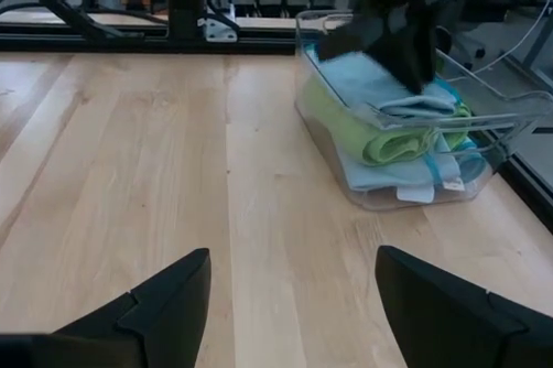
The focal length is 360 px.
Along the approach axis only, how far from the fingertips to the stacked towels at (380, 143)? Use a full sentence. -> The remaining forward travel before the fingers are even with the stacked towels at (380, 143) is 23.7 cm.
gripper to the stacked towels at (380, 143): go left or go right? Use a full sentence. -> For alignment with the stacked towels at (380, 143), the direction of travel is right.
